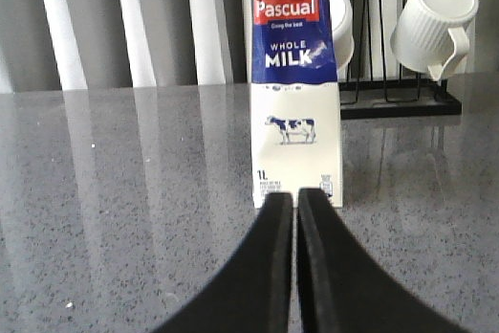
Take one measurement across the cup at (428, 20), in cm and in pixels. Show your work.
True span ≈ 8.1 cm
Edge pixels: (404, 9), (467, 38)
Apparent span = √((467 − 404)² + (38 − 9)²) = 69 px
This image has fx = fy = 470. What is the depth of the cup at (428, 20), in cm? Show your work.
Depth = focal length × true span / apparent span = 470 × 8.1 / 69 = 55.2 cm
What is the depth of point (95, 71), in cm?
78.0
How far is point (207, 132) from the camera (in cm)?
57.2
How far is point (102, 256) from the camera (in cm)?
34.2
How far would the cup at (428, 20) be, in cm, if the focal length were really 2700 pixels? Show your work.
Depth = focal length × true span / apparent span = 2700 × 8.1 / 69 = 317.0 cm
